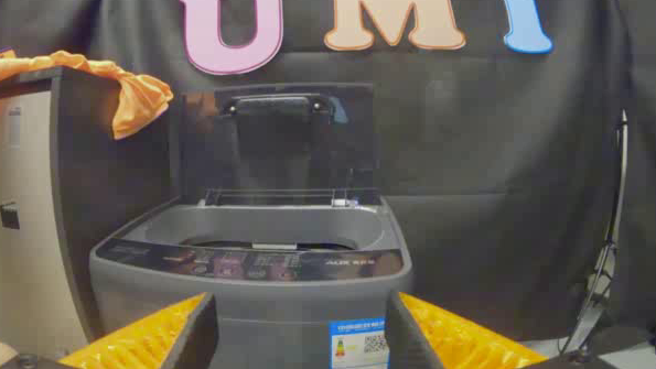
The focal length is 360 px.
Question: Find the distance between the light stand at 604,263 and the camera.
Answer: Close to 835 mm.

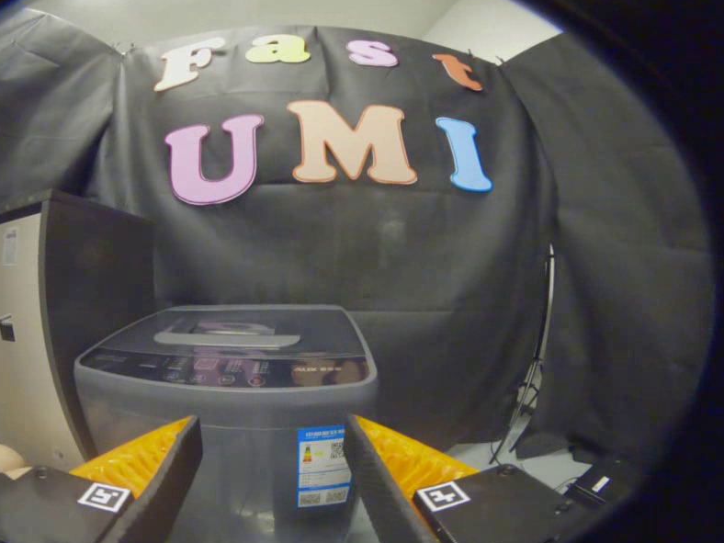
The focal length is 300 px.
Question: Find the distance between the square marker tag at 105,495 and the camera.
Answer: Close to 35 mm.

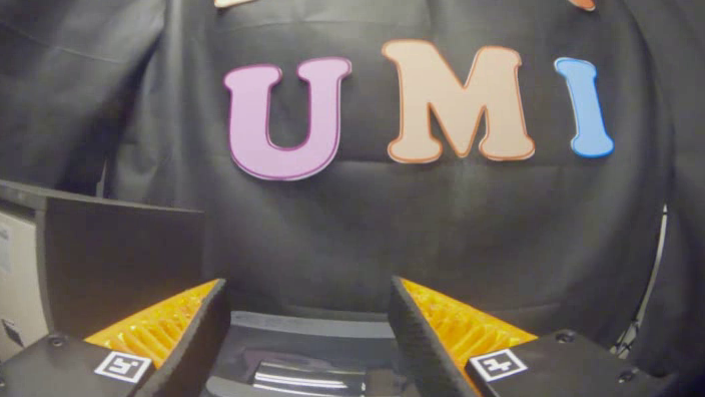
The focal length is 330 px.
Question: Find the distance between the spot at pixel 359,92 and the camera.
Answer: Close to 651 mm.

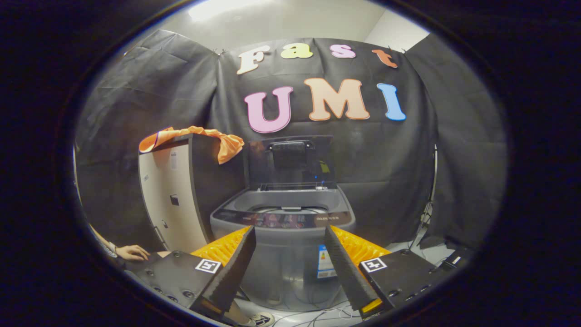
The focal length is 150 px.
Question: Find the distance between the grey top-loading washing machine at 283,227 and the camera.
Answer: Close to 277 mm.

